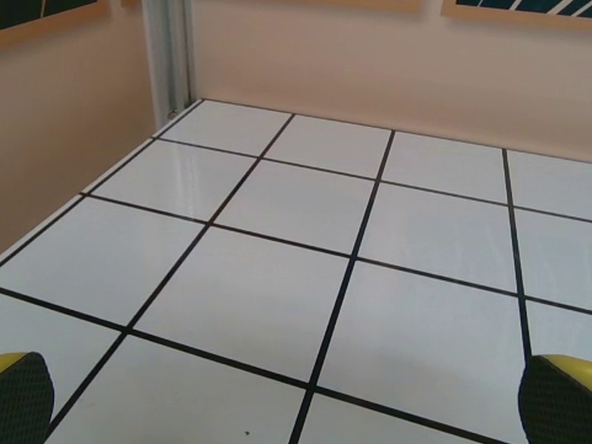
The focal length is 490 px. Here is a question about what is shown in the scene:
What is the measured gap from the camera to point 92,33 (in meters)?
0.398

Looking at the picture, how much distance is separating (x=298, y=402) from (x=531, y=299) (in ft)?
0.504

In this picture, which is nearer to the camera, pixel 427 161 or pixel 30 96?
pixel 30 96

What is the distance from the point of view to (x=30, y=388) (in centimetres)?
8.8

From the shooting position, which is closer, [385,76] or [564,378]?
[564,378]

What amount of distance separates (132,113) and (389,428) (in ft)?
1.235

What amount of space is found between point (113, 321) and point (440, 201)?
9.59 inches

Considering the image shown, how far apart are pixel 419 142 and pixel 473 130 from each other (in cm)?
6.5

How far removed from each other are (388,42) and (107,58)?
25.7cm

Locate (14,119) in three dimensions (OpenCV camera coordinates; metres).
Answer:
(-0.201, -0.073, 0.335)

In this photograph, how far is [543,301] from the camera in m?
0.287

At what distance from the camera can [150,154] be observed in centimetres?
40.9

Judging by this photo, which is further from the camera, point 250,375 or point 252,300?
point 252,300

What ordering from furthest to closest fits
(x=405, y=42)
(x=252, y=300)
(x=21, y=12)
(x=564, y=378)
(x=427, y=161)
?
(x=405, y=42), (x=427, y=161), (x=21, y=12), (x=252, y=300), (x=564, y=378)

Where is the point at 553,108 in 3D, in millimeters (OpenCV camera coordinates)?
(233, -103, 442)

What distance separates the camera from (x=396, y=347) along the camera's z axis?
25.6 centimetres

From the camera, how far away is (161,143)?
42.7cm

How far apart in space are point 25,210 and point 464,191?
13.17 inches

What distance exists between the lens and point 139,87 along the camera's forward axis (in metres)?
0.473

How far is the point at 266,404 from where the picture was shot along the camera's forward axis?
225 mm

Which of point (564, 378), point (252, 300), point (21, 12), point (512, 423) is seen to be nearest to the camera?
point (564, 378)

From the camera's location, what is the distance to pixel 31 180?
0.357 meters

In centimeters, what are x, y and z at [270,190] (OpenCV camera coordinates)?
(-2.0, -2.5, 37.2)
